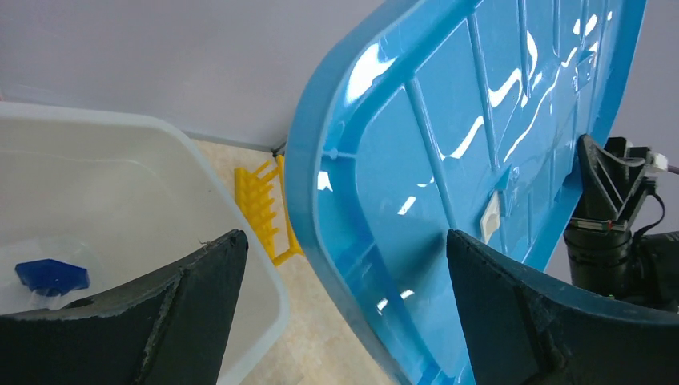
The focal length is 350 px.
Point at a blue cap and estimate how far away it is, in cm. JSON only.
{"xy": [53, 277], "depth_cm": 31.2}
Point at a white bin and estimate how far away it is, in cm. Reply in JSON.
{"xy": [114, 194], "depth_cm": 34.7}
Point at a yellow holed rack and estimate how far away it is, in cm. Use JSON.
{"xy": [255, 200], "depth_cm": 67.6}
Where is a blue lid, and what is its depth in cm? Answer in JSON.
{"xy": [456, 94], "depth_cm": 12.7}
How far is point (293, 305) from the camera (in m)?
0.611
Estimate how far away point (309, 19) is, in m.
0.596
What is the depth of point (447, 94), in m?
0.123
